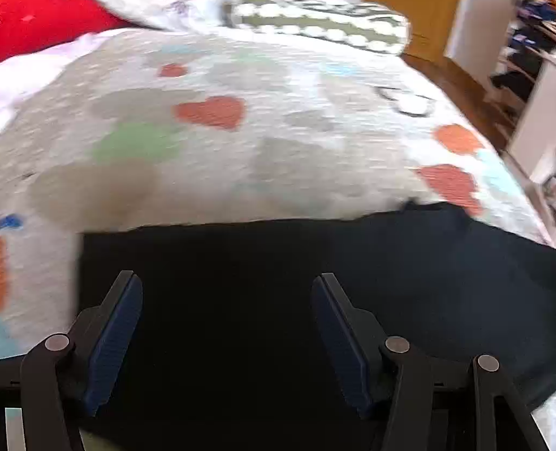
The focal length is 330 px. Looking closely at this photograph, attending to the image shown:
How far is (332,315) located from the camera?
9.9cm

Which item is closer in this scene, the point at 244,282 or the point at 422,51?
the point at 244,282

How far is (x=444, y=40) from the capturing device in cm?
257.3

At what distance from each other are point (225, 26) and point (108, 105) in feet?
1.373

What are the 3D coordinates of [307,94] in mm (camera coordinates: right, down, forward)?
(47, -189, 460)

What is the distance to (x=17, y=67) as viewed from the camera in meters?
0.410

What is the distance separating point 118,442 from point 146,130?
31.2 centimetres

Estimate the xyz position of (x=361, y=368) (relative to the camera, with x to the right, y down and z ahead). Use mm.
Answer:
(21, 35, 75)

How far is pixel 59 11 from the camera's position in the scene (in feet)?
1.529

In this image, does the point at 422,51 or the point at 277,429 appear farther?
the point at 422,51

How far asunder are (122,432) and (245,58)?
0.528 meters

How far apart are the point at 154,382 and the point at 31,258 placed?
145mm

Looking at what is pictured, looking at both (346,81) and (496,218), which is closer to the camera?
(496,218)

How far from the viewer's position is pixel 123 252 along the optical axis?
183 millimetres

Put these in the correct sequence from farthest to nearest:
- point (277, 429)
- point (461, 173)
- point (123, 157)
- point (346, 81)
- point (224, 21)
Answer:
point (224, 21), point (346, 81), point (461, 173), point (123, 157), point (277, 429)

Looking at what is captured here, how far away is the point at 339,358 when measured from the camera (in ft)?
0.293

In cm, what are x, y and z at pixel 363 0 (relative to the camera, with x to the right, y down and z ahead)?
(80.2, -186.9, 230.3)

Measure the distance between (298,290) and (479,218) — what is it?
0.254m

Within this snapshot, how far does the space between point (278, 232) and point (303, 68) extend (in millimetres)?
398

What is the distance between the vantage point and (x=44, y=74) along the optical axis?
1.310 ft

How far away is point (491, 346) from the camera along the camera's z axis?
8.09 inches

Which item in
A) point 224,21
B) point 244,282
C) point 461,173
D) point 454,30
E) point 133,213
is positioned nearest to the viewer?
point 244,282

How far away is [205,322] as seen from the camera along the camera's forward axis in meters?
0.177
